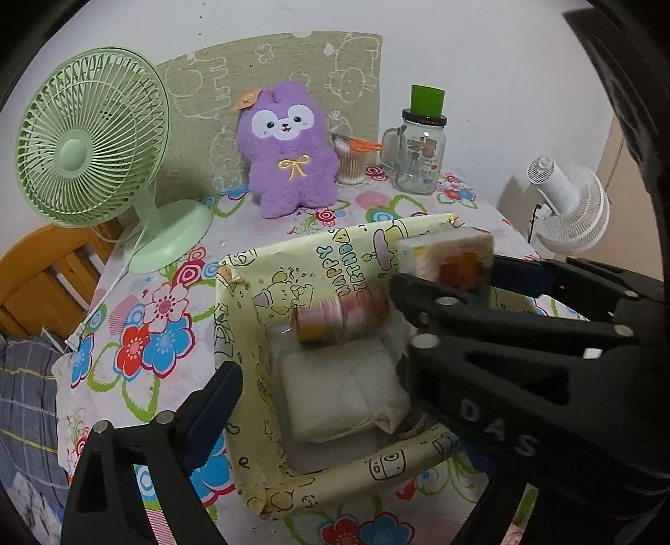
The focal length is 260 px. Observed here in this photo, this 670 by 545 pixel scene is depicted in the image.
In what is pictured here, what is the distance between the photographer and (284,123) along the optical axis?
29.8 centimetres

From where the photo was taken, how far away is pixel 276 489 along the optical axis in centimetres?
8.2

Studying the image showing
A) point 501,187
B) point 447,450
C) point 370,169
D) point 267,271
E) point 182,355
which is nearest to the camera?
point 447,450

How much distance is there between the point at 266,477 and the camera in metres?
0.089

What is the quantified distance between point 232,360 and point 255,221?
0.284 m

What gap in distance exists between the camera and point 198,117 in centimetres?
30.9

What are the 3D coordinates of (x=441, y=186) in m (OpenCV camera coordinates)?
(0.194, -0.199, 0.426)

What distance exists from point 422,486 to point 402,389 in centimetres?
8.5

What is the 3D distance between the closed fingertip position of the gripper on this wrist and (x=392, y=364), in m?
0.069

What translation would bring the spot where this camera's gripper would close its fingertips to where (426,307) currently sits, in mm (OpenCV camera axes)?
(33, -29, -40)

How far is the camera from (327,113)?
14.83 inches

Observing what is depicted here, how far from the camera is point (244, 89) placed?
0.302 meters

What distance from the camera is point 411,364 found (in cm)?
6.1

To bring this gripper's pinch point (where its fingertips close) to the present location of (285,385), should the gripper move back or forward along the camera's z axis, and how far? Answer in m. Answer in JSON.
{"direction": "forward", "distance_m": 0.050}

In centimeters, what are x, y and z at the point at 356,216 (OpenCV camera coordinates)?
(2.6, -11.0, 35.8)

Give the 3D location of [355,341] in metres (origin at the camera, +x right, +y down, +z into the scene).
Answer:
(0.014, 0.038, 0.197)

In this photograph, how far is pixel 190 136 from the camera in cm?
32.9

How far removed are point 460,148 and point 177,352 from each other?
665 mm

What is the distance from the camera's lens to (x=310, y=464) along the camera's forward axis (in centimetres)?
15.9

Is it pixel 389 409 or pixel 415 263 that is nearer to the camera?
pixel 415 263

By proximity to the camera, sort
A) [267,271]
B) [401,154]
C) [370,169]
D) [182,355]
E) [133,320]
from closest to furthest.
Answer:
[267,271] → [182,355] → [133,320] → [401,154] → [370,169]

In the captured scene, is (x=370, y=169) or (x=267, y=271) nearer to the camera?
(x=267, y=271)

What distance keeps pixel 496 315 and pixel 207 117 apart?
0.474 m

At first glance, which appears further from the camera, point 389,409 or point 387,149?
point 387,149

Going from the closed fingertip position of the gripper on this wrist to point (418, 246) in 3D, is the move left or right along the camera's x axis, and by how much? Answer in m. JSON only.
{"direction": "right", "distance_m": 0.036}

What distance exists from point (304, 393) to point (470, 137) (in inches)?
24.75

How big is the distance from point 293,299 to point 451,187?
0.392 metres
